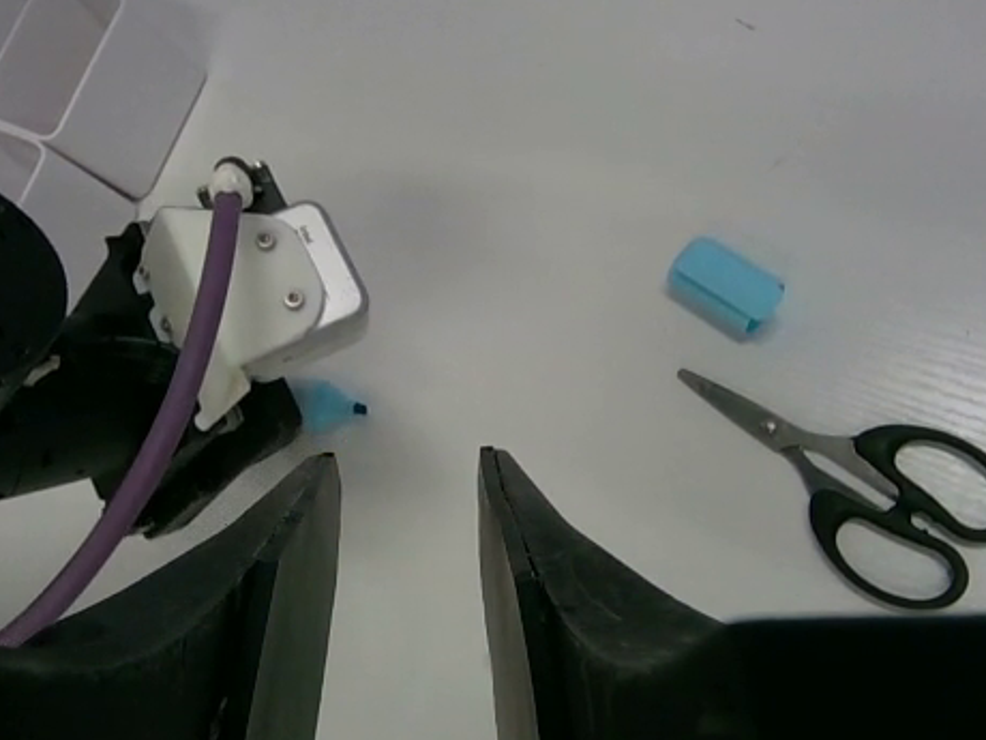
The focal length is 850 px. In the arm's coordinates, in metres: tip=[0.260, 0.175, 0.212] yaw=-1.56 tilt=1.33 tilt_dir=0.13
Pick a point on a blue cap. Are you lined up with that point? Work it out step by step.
Blue cap: at (736, 294)
Where the gripper would land if lowered straight down: (666, 608)
Gap right in the image ≈ 0.043 m
Gap up in the image ≈ 0.106 m
Image right, in the arm's axes = (cos(yaw), sin(yaw)) = (cos(-1.56), sin(-1.56)) = (0.011, -1.000)
Image up, in the arm's axes = (-sin(yaw), cos(yaw)) = (1.000, 0.011)
Move = gap right · image right + gap up · image up = 0.043 · (0.011, -1.000) + 0.106 · (1.000, 0.011) = (0.106, -0.042) m
Target = tip + move = (0.260, 0.175) + (0.106, -0.042) = (0.366, 0.133) m
Distance to move = √(0.106² + (-0.042)²) = 0.114 m
Lined up (within 0.02 m)? 0.114 ≥ 0.02, so no
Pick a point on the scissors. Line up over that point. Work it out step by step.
Scissors: at (864, 455)
Where the gripper would land if lowered straight down: (666, 608)
Gap right in the image ≈ 0.073 m
Gap up in the image ≈ 0.044 m
Image right, in the arm's axes = (cos(yaw), sin(yaw)) = (cos(-1.56), sin(-1.56)) = (0.011, -1.000)
Image up, in the arm's axes = (-sin(yaw), cos(yaw)) = (1.000, 0.011)
Move = gap right · image right + gap up · image up = 0.073 · (0.011, -1.000) + 0.044 · (1.000, 0.011) = (0.045, -0.073) m
Target = tip + move = (0.260, 0.175) + (0.045, -0.073) = (0.305, 0.102) m
Distance to move = √(0.045² + (-0.073)²) = 0.086 m
Already lined up (within 0.02 m)? 0.086 ≥ 0.02, so no
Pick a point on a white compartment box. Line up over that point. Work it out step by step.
White compartment box: at (26, 43)
Where the gripper would land if lowered straight down: (666, 608)
Gap right in the image ≈ -0.292 m
Gap up in the image ≈ 0.312 m
Image right, in the arm's axes = (cos(yaw), sin(yaw)) = (cos(-1.56), sin(-1.56)) = (0.011, -1.000)
Image up, in the arm's axes = (-sin(yaw), cos(yaw)) = (1.000, 0.011)
Move = gap right · image right + gap up · image up = -0.292 · (0.011, -1.000) + 0.312 · (1.000, 0.011) = (0.309, 0.295) m
Target = tip + move = (0.260, 0.175) + (0.309, 0.295) = (0.569, 0.470) m
Distance to move = √(0.309² + 0.295²) = 0.427 m
Already lined up (within 0.02 m)? 0.427 ≥ 0.02, so no
